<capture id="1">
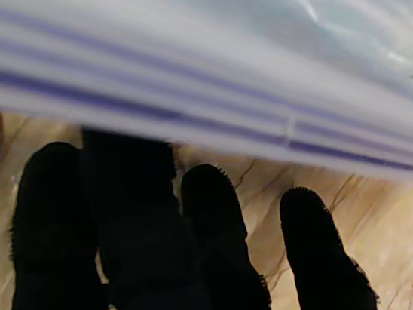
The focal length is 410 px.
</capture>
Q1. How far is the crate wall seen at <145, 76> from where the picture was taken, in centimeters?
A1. It's about 11.6 cm away.

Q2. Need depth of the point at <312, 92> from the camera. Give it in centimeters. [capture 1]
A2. It's 14.2 cm away.

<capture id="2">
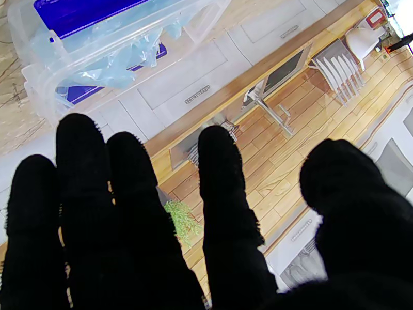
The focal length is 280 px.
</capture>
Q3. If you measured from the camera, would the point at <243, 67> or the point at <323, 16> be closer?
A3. The point at <243, 67> is in front.

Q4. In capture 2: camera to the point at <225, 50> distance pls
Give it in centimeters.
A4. 74.4 cm from the camera.

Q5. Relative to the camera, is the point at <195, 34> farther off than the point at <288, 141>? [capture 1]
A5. Nope

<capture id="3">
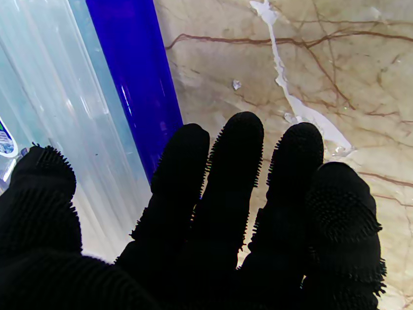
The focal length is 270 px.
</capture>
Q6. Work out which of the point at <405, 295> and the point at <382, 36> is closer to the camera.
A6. The point at <382, 36> is nearer.

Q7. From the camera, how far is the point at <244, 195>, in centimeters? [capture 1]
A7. Roughly 15.3 cm from the viewpoint.

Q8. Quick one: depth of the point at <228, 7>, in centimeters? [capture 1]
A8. It's about 11.6 cm away.

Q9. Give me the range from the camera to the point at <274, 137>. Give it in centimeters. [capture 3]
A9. Looks like 14.4 cm.

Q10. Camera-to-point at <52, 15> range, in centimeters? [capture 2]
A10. Roughly 18.3 cm from the viewpoint.

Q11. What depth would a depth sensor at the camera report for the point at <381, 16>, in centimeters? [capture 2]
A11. Maybe 97.1 cm.

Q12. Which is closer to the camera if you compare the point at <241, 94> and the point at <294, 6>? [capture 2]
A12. The point at <241, 94> is nearer the lens.

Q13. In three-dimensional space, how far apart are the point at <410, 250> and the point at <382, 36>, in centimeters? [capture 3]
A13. Roughly 10.8 cm in a straight line.

